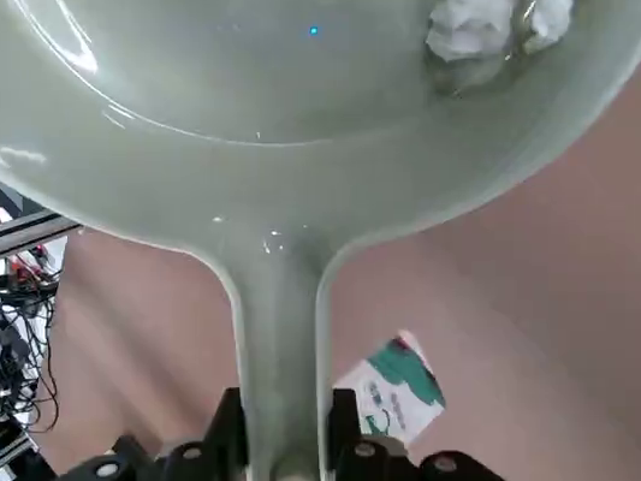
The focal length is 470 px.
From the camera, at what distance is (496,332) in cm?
45.2

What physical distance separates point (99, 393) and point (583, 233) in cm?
104.3

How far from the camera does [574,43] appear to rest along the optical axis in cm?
14.2

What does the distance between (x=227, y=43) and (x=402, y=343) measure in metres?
0.410

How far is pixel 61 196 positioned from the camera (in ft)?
0.466

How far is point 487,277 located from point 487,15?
314mm

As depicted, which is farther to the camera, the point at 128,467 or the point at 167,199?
the point at 167,199

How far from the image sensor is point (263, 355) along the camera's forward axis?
0.460 feet

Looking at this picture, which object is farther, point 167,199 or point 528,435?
point 528,435

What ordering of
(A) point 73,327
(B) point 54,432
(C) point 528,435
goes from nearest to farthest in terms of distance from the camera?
(C) point 528,435
(A) point 73,327
(B) point 54,432

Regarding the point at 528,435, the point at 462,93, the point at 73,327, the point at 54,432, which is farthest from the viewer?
the point at 54,432

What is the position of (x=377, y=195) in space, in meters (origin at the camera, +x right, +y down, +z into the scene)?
(0.019, -0.015, 0.157)

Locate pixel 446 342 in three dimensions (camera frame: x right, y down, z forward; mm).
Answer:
(132, 107, 487)

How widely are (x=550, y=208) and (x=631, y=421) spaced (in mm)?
209

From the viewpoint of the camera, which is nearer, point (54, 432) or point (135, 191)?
point (135, 191)

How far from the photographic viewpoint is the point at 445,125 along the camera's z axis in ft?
0.539

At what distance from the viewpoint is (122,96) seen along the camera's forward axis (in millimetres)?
181

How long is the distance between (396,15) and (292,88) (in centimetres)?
4.6

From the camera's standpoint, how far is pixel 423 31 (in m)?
0.171

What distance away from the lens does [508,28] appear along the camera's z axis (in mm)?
158

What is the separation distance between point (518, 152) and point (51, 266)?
3.327ft

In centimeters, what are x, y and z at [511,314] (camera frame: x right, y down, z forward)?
(18.0, 7.0, 43.6)

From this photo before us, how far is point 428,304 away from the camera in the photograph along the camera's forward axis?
483mm
